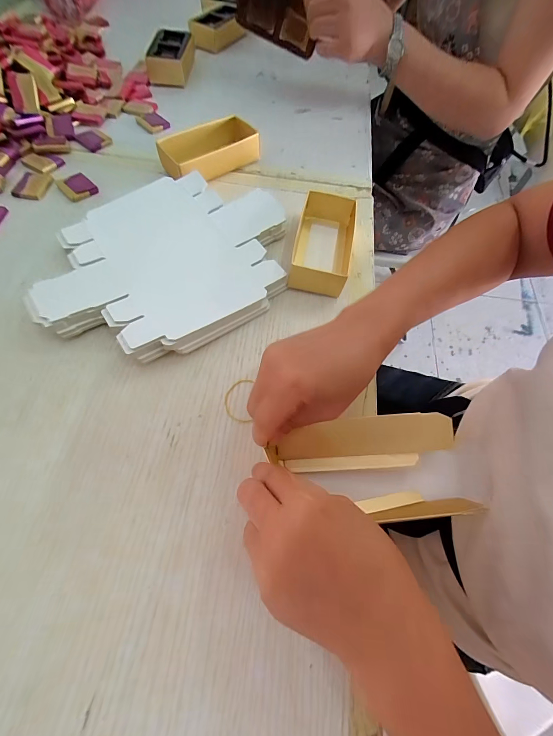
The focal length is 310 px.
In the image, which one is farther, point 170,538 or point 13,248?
point 13,248

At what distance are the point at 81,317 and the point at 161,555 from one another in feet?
0.667

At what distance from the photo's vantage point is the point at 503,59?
0.433 meters

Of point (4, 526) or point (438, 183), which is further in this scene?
point (438, 183)

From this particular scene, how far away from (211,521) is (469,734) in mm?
163

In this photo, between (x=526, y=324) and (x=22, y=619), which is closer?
(x=22, y=619)

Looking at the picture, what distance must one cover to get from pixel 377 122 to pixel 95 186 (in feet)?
2.049

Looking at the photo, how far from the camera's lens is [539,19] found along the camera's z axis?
399 millimetres

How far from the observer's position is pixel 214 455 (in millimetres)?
239

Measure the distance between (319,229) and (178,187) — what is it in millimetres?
162

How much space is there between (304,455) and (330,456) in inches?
0.80

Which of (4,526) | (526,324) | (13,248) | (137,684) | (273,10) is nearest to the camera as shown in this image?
(137,684)

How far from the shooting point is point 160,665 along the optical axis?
18.4 centimetres

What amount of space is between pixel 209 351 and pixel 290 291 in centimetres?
10.5

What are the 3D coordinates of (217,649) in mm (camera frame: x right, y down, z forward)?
(-36, 172, 189)

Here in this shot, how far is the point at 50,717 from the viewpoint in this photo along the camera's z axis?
6.79 inches

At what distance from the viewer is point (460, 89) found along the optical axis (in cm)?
45.4

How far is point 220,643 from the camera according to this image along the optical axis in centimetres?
19.0

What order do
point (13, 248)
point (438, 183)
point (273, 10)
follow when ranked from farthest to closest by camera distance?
1. point (438, 183)
2. point (273, 10)
3. point (13, 248)

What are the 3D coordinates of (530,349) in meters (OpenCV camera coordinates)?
(0.946, -0.071, 1.154)

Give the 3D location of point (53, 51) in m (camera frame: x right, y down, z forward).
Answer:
(-0.328, -0.466, 0.456)

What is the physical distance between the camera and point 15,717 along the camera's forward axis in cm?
17.2

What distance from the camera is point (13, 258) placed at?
31.8 cm
